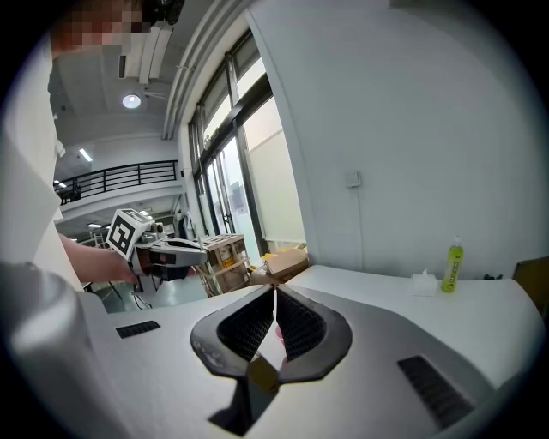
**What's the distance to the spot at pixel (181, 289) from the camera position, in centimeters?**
Around 215.8 cm.

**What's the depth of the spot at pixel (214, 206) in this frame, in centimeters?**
That's 277.0 cm.

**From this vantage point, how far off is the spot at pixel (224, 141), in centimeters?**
Estimated at 195.0 cm.

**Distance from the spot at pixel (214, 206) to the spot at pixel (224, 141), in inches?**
Roughly 55.5 in.

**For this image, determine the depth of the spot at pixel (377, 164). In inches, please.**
20.2 in, roughly.

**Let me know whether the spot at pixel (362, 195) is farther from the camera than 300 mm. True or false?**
True

